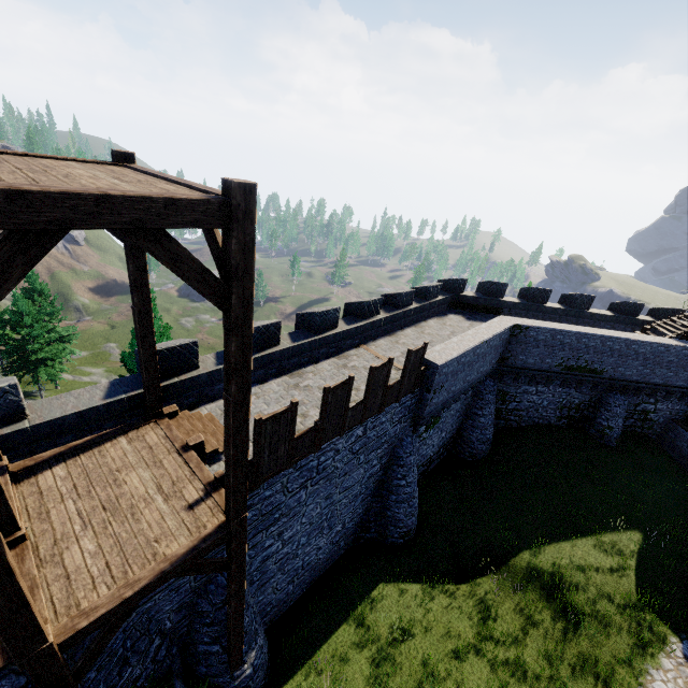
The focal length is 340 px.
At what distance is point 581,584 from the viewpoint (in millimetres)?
13594

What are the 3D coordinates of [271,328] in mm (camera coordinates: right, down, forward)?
(-2500, -537, 11852)

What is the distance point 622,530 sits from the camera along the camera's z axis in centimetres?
1592

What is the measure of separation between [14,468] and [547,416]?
24991mm

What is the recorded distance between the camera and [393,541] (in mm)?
15570

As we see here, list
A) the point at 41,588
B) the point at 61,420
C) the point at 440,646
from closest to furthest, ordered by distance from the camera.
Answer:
1. the point at 41,588
2. the point at 61,420
3. the point at 440,646

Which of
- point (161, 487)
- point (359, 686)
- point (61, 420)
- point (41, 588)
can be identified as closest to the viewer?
point (41, 588)

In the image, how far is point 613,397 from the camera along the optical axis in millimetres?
20969

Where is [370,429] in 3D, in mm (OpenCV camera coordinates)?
(921, 2989, 12031)

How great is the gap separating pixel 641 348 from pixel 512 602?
1532 cm

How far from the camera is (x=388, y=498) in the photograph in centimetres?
1498

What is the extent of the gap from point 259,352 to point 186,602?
276 inches

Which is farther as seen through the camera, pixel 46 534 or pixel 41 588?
pixel 46 534

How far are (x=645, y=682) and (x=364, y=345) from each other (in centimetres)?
1434

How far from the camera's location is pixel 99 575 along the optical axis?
555 cm

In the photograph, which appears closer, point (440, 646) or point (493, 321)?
point (440, 646)

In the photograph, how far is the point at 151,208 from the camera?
11.1ft

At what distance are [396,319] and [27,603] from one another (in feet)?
50.5

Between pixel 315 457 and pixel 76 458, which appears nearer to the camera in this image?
pixel 76 458

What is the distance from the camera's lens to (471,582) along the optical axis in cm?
1448

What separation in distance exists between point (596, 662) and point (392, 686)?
268 inches

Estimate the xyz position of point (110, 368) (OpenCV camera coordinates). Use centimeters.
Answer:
(-3619, 374, 5325)

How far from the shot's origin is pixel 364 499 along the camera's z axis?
1455cm
